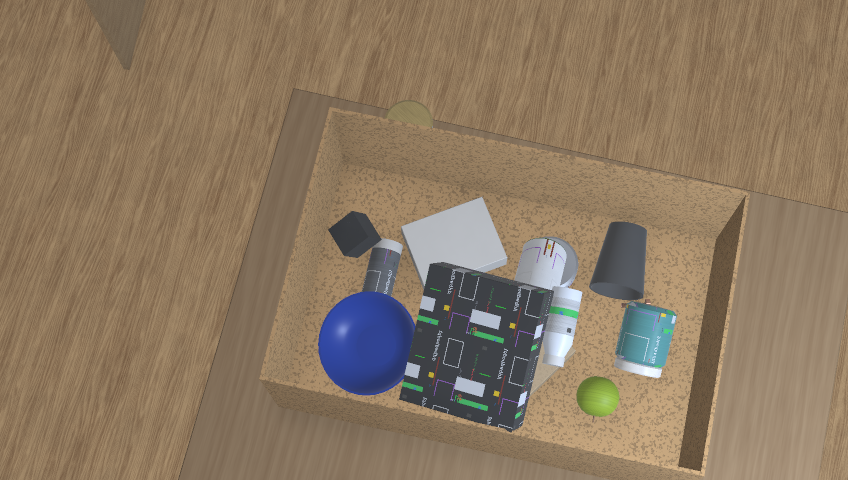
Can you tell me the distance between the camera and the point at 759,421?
2.00 meters

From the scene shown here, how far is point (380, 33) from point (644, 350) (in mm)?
1488

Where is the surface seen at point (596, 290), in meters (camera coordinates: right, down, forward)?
(0.261, 0.076, 2.043)

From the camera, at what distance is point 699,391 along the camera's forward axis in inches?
75.67

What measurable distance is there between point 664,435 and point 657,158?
1.24 meters

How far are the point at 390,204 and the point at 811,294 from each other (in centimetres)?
65.7

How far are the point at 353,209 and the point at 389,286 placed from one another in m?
0.15

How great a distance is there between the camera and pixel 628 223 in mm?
2015

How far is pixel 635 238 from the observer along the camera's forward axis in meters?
2.01

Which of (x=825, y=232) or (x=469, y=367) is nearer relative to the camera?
(x=469, y=367)

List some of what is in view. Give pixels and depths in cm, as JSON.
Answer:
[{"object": "cup", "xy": [621, 262], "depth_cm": 199.0}, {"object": "bowl", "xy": [366, 343], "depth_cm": 200.0}]

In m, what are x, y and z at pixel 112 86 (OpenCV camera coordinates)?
(-0.735, -0.362, 3.191)

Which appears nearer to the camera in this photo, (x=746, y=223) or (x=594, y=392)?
(x=594, y=392)

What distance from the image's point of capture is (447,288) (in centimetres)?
180.3

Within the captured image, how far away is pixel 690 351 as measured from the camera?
2.03 m

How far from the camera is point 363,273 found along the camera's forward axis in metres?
2.07

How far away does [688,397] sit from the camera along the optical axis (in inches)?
79.11
